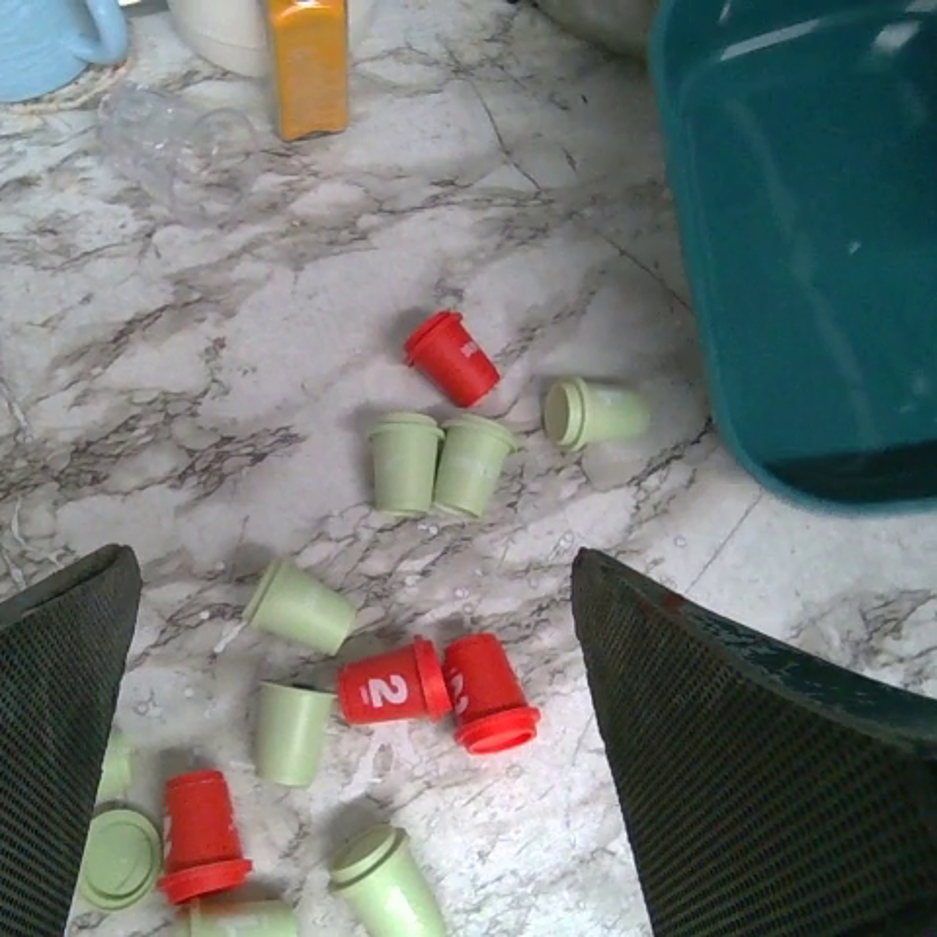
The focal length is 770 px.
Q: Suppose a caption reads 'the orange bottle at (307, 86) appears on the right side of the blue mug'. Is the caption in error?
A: no
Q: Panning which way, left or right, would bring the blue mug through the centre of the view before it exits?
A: left
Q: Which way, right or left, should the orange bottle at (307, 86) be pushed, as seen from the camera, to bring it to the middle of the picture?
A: right
